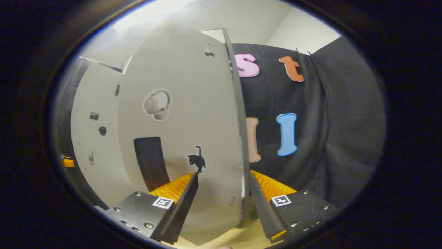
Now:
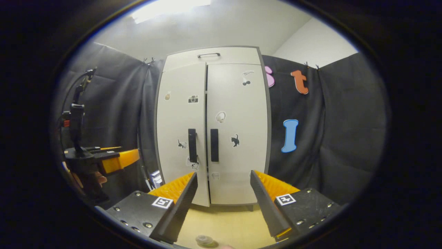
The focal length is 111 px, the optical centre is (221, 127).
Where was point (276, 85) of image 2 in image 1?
[262, 74]
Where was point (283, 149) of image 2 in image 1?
[280, 152]
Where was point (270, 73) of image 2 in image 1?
[253, 61]
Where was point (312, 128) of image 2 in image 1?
[314, 122]
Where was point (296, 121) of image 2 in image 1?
[293, 115]
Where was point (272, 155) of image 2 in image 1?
[267, 161]
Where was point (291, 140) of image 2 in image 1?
[290, 139]
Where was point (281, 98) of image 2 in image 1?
[271, 88]
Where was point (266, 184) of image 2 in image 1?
on the gripper
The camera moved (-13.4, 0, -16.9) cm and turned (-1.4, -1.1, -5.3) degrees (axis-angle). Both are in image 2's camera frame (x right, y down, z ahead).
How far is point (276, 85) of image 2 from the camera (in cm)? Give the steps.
Same point in image 1: (262, 74)
Lens distortion: too large to triangulate
Estimated depth ≈ 78.1 cm
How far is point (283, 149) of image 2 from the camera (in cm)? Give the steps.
Same point in image 1: (280, 152)
Lens distortion: too large to triangulate
Estimated depth ≈ 82.8 cm
